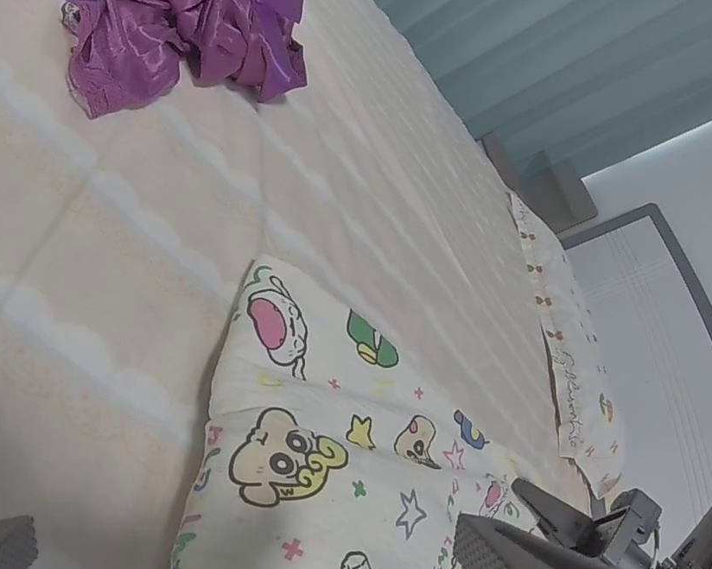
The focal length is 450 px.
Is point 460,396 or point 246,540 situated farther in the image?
point 460,396

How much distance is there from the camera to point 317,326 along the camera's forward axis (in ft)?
0.773

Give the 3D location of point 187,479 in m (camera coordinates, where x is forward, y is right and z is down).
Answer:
(0.162, -0.065, 0.079)

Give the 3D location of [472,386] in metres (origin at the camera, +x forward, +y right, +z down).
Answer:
(0.489, 0.129, 0.109)

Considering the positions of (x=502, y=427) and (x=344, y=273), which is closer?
(x=344, y=273)

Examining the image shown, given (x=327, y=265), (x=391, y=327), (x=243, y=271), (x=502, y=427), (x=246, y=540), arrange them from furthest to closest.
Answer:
(x=502, y=427) → (x=391, y=327) → (x=327, y=265) → (x=243, y=271) → (x=246, y=540)

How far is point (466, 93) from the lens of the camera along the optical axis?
1.551 metres

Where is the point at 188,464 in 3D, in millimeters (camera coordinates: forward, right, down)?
(165, -66, 74)

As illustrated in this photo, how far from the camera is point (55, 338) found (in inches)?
5.38

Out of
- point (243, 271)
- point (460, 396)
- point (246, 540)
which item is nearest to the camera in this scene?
point (246, 540)

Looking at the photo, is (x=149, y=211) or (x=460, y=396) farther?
(x=460, y=396)

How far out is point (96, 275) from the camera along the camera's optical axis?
0.161 m

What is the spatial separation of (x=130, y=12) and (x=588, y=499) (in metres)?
1.245

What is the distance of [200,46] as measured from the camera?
0.853 ft

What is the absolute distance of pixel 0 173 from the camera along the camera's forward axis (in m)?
0.136

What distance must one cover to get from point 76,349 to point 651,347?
1451 mm

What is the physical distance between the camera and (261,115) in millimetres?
324

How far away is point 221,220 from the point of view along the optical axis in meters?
0.241

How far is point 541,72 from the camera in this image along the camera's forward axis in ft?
4.863

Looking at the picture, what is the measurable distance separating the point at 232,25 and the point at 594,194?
1.772m

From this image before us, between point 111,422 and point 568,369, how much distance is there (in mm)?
953

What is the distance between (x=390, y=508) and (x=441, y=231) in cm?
45.3

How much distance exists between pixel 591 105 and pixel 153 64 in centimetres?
175.8
